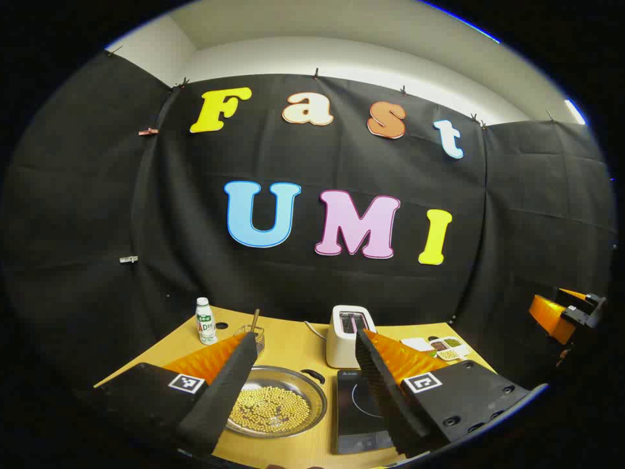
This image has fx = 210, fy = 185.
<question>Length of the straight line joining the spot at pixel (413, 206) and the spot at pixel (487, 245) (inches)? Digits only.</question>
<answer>22.5</answer>
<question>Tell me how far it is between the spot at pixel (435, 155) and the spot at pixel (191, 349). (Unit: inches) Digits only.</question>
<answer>56.5</answer>
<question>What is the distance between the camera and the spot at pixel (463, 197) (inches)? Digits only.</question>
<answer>36.1</answer>
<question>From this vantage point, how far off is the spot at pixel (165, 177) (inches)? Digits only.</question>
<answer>32.6</answer>
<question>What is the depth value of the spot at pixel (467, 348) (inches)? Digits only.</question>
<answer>20.4</answer>
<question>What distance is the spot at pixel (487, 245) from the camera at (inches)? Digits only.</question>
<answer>35.4</answer>
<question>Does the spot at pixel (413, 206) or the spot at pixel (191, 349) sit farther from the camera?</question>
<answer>spot at pixel (413, 206)</answer>
